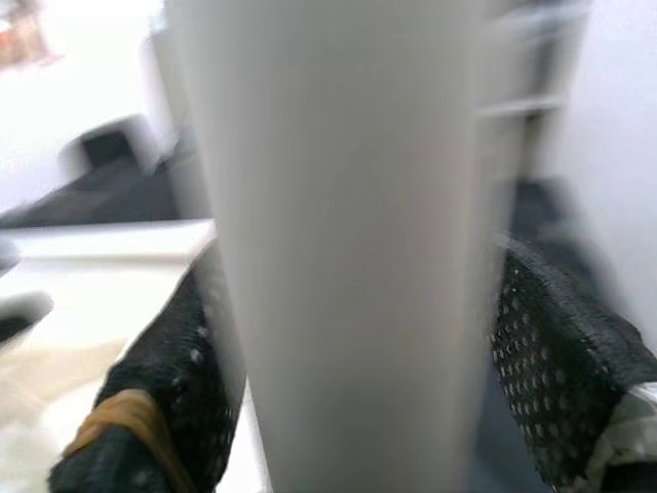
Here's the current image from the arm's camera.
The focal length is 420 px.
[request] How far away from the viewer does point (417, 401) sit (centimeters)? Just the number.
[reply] 5.8
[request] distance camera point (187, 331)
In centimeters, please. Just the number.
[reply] 6.3
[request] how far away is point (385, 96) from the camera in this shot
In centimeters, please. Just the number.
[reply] 4.9
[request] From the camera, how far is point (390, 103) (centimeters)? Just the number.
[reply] 4.9
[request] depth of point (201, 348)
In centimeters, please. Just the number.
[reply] 6.2
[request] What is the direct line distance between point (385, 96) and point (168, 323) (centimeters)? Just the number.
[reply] 4.6
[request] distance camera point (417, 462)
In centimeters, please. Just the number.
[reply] 6.2
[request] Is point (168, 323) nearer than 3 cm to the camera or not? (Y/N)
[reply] N
